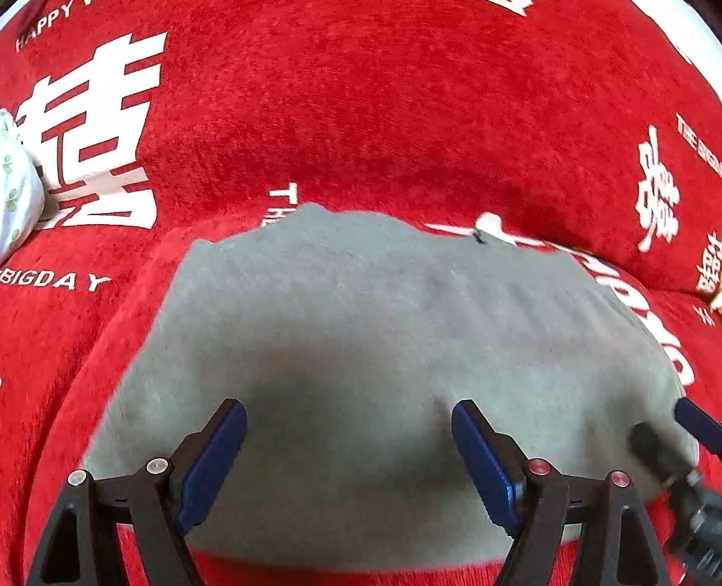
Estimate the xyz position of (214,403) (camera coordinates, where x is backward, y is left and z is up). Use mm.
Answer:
(-140, 76, -56)

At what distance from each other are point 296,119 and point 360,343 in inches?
9.24

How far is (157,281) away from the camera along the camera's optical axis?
234mm

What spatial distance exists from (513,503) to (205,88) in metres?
0.41

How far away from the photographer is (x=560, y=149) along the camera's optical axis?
28.0 cm

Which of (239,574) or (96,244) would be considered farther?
(96,244)

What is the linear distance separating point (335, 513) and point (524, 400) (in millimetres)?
132

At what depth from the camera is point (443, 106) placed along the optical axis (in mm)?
268

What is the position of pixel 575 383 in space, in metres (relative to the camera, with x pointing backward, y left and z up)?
(-0.180, -0.159, -0.062)

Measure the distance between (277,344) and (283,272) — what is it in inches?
2.62

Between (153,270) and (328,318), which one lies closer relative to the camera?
(328,318)

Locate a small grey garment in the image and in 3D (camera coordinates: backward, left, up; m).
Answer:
(371, 339), at (-0.190, -0.006, -0.029)

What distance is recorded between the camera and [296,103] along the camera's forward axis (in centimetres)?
26.5

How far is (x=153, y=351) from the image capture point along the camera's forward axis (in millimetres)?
154

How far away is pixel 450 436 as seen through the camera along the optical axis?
0.480 ft

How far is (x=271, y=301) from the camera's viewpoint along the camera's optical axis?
203 mm

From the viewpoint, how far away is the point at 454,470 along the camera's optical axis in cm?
13.2

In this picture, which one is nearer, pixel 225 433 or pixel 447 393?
pixel 225 433
